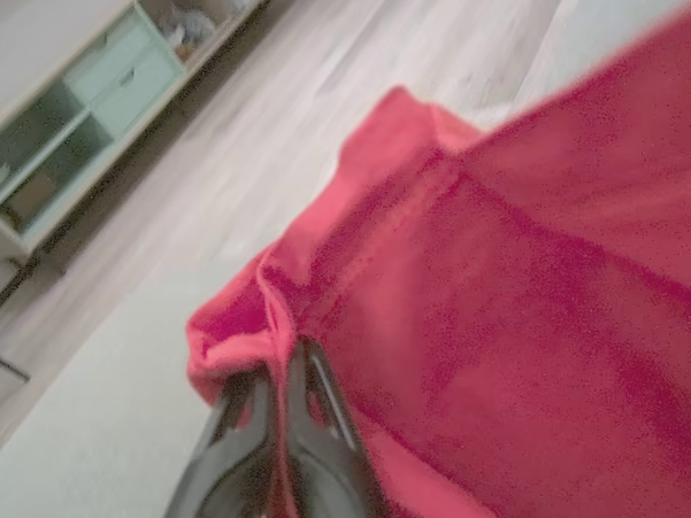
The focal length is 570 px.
**Find a cabinet. Give the pixel, then the depth in metres.**
(90, 107), 2.0m

